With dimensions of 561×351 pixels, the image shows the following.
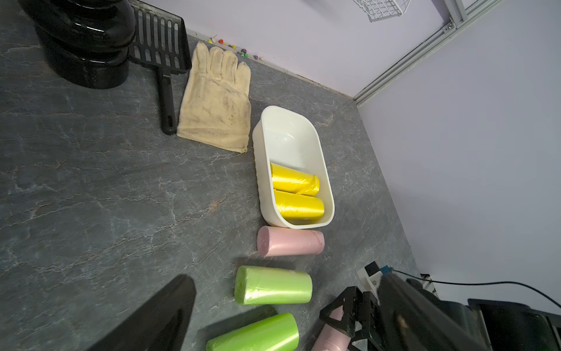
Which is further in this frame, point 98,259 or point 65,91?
point 65,91

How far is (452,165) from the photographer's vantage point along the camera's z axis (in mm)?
658

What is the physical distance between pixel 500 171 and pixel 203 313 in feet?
2.746

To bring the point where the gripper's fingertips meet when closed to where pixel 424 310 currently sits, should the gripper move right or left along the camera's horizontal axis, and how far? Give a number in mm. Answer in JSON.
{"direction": "right", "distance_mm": 50}

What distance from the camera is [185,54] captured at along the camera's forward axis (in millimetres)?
381

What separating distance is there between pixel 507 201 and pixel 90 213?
951 millimetres

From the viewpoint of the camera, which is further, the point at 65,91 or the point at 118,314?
the point at 65,91

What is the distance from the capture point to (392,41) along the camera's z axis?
667 mm

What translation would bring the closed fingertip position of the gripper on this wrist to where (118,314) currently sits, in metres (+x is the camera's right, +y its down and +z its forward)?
(-0.191, 0.103, 0.132)

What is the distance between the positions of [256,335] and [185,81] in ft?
1.395

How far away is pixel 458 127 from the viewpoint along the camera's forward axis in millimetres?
648

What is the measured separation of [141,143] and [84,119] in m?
0.069

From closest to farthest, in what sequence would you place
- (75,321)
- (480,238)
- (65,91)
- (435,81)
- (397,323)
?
(397,323) < (75,321) < (65,91) < (480,238) < (435,81)

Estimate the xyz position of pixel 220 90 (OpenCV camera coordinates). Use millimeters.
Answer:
(-132, -165, 418)

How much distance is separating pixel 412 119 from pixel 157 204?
2.759 feet

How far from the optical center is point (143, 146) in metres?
0.302

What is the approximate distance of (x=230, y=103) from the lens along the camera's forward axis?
0.426 meters

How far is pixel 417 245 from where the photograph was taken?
2.378 feet

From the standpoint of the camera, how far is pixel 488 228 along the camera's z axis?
1.963ft

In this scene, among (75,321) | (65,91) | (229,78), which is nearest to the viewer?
(75,321)

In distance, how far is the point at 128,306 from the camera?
9.23 inches

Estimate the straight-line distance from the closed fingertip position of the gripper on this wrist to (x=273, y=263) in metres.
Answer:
0.293

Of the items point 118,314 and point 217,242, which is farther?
point 217,242

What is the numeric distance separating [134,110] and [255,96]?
26.3cm

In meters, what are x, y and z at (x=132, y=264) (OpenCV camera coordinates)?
(-0.191, 0.108, 0.249)

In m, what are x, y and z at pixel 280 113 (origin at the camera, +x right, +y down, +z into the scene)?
(-0.003, -0.127, 0.446)

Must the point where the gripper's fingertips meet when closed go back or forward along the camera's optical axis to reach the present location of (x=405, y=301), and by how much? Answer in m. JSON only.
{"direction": "back", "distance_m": 0.019}
